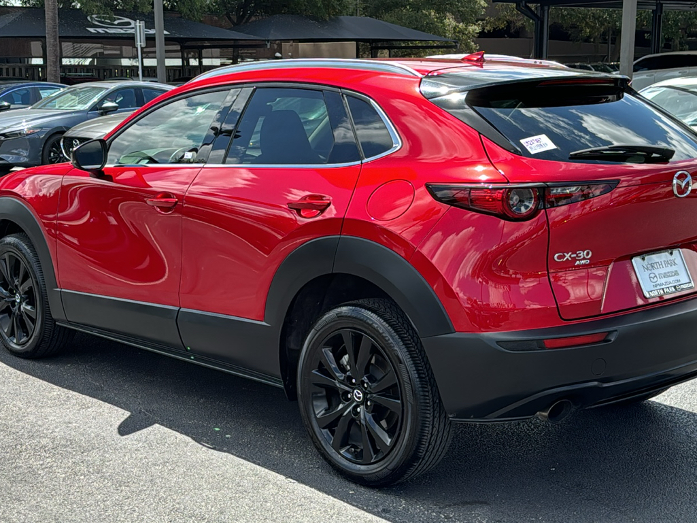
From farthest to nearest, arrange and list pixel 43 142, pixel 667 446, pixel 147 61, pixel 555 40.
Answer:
pixel 555 40
pixel 147 61
pixel 43 142
pixel 667 446

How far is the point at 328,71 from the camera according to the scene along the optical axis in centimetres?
448

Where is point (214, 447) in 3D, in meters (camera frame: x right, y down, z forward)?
(-0.60, 0.83, 4.54)

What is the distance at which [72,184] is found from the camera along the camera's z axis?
543 cm

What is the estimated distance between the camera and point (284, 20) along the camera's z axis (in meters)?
36.3

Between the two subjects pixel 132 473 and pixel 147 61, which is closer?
pixel 132 473

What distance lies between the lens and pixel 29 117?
16249mm

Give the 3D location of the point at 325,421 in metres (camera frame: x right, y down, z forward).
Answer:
(-0.10, 0.67, 4.21)

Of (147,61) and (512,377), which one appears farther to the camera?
(147,61)

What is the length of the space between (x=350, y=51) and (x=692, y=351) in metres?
56.5

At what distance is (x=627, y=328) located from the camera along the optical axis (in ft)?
12.2

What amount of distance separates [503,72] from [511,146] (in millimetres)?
598

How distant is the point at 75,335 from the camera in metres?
6.04

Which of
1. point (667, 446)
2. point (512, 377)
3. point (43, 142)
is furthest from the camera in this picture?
point (43, 142)

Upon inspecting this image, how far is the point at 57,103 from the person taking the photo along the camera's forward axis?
1745 centimetres

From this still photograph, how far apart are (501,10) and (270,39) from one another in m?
19.2

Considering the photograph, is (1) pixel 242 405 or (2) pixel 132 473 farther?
(1) pixel 242 405

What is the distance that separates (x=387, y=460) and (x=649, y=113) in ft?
6.23

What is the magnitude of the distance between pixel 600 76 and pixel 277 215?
150 cm

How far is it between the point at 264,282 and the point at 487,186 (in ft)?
3.85

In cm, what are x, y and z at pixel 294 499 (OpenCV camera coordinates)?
(-21, 94, 398)

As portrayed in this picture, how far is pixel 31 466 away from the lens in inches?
169

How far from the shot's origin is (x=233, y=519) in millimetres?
3794
